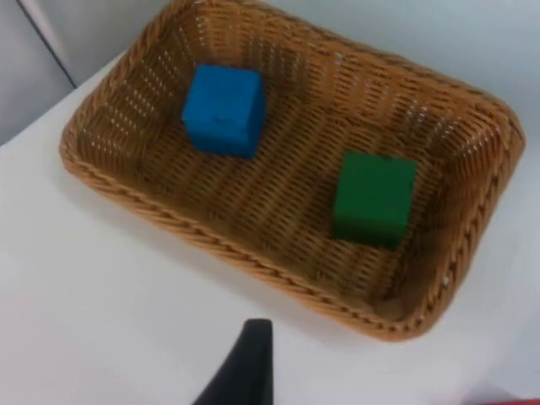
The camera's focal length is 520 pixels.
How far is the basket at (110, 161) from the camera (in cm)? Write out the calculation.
Physical size ~ 29.4 cm
Edge pixels: (111, 70), (480, 238)
Apparent size = sqrt((480 - 111)**2 + (238 - 70)**2) = 405 px
Distance from the camera = focal length * physical size / apparent size = 520 * 29.4 / 405 = 37.7 cm
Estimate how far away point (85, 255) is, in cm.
41.3
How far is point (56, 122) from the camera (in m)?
0.46
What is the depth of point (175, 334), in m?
0.39
